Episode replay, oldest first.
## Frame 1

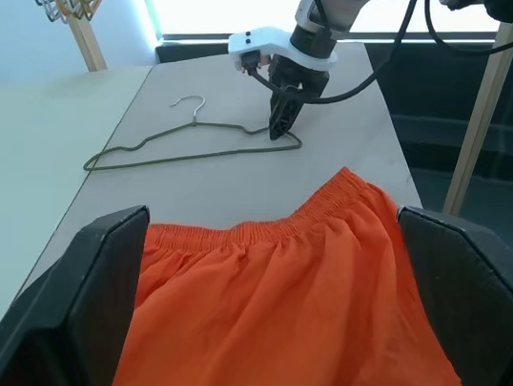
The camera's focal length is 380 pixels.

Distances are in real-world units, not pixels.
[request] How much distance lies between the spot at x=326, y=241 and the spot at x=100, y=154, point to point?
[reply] 36.0 cm
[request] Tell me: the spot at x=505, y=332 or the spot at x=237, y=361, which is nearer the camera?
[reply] the spot at x=505, y=332
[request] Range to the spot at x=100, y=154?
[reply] 51.6 cm
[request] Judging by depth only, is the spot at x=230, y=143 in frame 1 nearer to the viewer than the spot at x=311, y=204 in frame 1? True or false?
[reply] false
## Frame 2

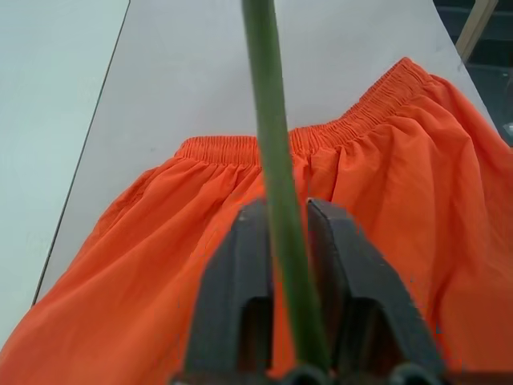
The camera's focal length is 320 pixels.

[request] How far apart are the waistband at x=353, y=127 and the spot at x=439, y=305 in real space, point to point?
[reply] 14.5 cm
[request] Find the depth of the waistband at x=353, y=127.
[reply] 25.9 cm
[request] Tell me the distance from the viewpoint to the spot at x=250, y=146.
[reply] 27.0 cm
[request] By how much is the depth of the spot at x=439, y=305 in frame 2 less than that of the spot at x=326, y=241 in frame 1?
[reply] 12.0 cm
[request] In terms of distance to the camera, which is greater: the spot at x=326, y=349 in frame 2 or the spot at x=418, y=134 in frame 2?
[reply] the spot at x=418, y=134 in frame 2
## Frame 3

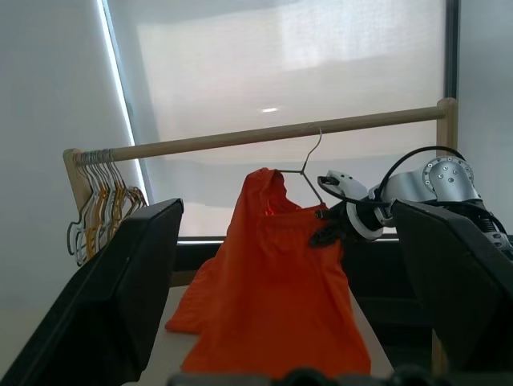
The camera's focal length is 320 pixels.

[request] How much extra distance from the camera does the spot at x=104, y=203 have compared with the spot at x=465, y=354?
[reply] 63.9 cm
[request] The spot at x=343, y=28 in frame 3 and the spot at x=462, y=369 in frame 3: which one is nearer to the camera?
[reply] the spot at x=462, y=369 in frame 3
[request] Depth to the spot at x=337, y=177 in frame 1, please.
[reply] 35.2 cm
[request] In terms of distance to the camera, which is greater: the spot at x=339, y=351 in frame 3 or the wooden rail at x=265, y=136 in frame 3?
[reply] the wooden rail at x=265, y=136 in frame 3
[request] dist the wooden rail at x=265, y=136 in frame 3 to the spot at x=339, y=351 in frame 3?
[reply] 41.0 cm
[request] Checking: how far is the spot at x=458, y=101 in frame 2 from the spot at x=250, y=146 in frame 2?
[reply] 17.0 cm
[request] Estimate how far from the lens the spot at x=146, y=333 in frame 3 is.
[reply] 7.3 cm
